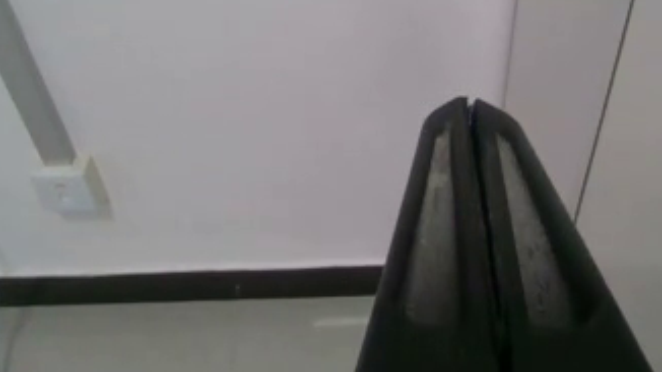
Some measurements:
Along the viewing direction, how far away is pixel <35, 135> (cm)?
That's 88.2 cm.
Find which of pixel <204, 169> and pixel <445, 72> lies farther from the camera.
The more distant is pixel <204, 169>.
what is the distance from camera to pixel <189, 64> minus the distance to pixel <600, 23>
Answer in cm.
35.2 cm.
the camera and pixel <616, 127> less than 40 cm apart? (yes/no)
no
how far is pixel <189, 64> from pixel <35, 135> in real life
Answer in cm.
Best guess: 22.7 cm.
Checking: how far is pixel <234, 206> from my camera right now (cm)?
Roughly 99.3 cm from the viewpoint.
